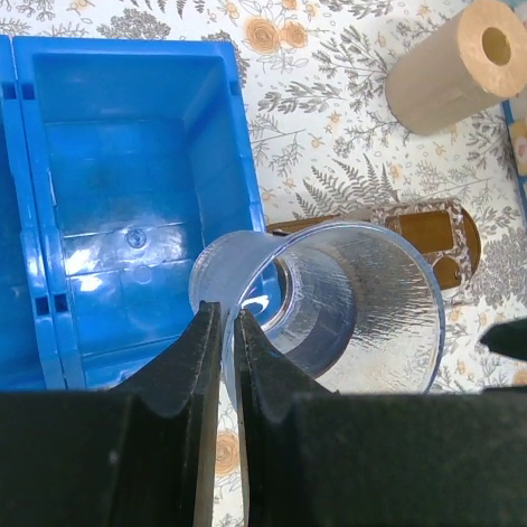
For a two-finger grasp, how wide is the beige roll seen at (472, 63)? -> about 9.4 cm
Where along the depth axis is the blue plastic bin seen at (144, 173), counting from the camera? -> about 40.5 cm
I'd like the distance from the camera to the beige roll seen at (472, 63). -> about 42.4 cm
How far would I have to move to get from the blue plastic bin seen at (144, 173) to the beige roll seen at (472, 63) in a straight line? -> about 33.6 cm
